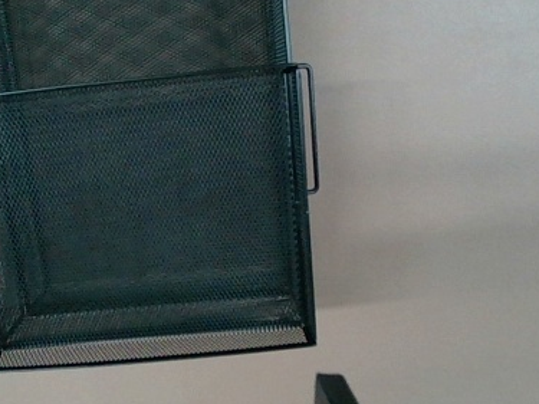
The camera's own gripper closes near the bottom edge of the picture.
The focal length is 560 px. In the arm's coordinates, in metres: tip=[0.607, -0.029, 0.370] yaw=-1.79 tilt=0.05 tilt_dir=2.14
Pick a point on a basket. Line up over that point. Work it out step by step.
Basket: pixel (130, 212)
Going straight down, the gripper lands at: (192, 189)
Error right in the picture: about -0.060 m
Error up in the picture: about -0.022 m
Picture right, in the arm's axes = (cos(yaw), sin(yaw)) = (cos(-1.79), sin(-1.79)) = (-0.217, -0.976)
Picture up, in the arm's axes = (-sin(yaw), cos(yaw)) = (0.976, -0.217)
Move = error right * picture right + error up * picture up = -0.060 * (-0.217, -0.976) + (-0.022) * (0.976, -0.217) = (-0.008, 0.063) m
Goal = tip + move = (0.607, -0.029) + (-0.008, 0.063) = (0.599, 0.034) m
Length of the move = sqrt((-0.008)^2 + 0.063^2) = 0.064 m
Lined up to begin with (within 0.02 m)? 0.064 >= 0.02, so no
